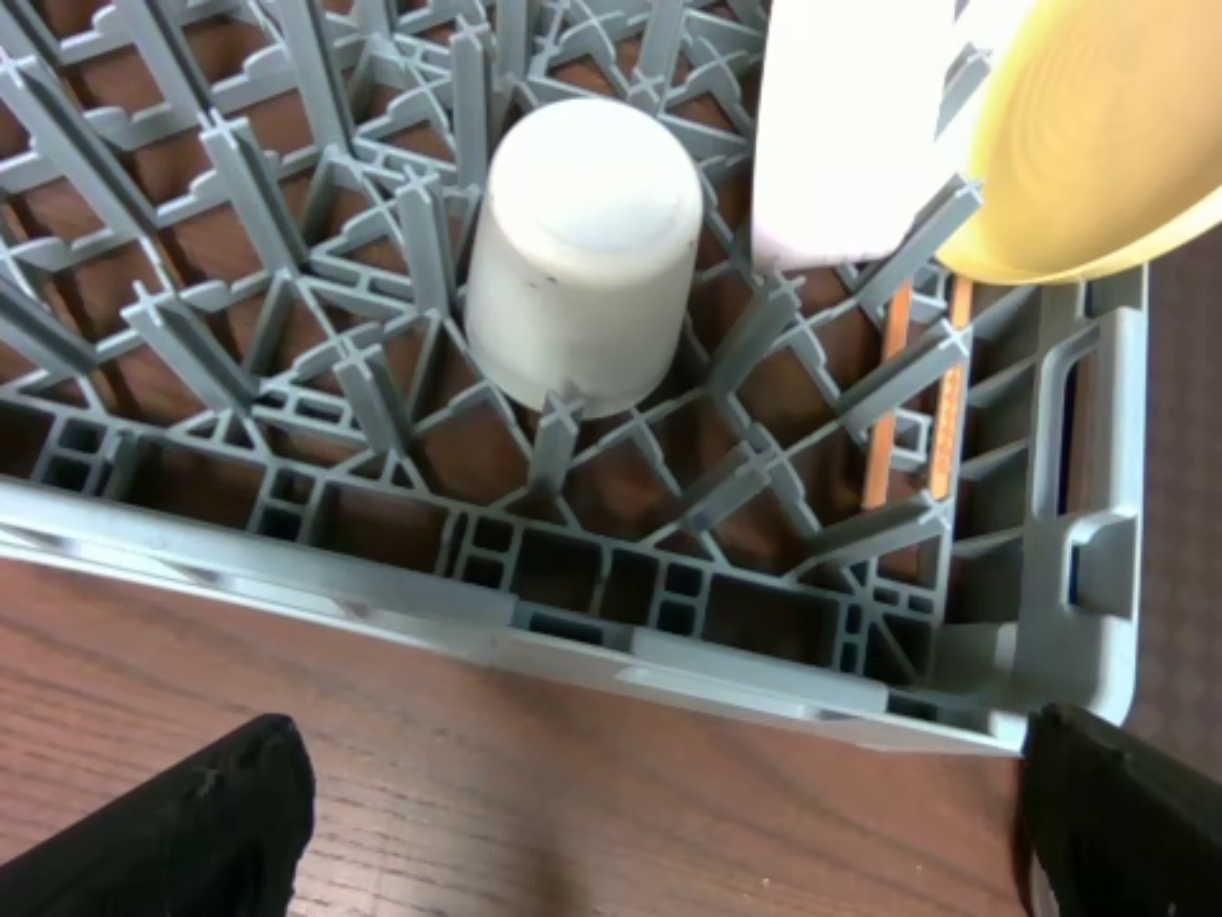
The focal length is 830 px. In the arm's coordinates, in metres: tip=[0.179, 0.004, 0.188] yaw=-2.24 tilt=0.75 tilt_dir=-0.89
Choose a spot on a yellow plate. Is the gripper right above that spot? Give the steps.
Yellow plate: at (1164, 100)
Spot straight below the gripper: (537, 712)
Offset right in the picture ≈ 0.172 m
Offset up in the picture ≈ 0.183 m
Picture right, in the arm's axes = (cos(yaw), sin(yaw)) = (cos(-2.24), sin(-2.24)) = (-0.620, -0.784)
Picture up, in the arm's axes = (-sin(yaw), cos(yaw)) = (0.784, -0.620)
Move = offset right · picture right + offset up · picture up = 0.172 · (-0.620, -0.784) + 0.183 · (0.784, -0.620) = (0.037, -0.248) m
Target = tip + move = (0.179, 0.004) + (0.037, -0.248) = (0.216, -0.244) m
Length of the move = √(0.037² + (-0.248)²) = 0.251 m
Lined up (within 0.02 m)? 0.251 ≥ 0.02, so no
